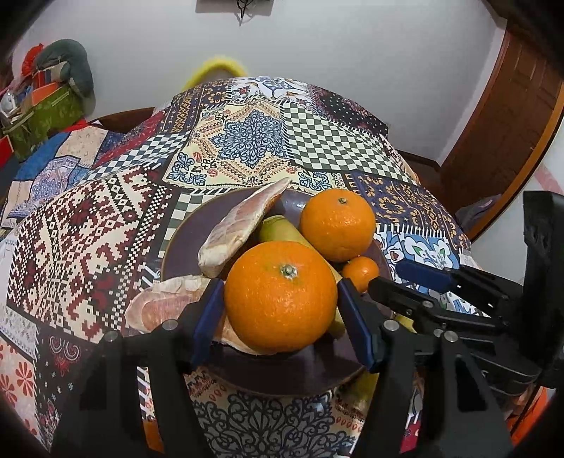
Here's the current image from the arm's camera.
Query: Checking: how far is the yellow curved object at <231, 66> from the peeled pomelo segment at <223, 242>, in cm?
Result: approximately 129.2 centimetres
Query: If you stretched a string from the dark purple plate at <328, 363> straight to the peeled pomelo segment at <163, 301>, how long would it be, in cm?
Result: approximately 11.7 centimetres
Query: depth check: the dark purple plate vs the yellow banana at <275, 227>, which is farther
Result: the yellow banana
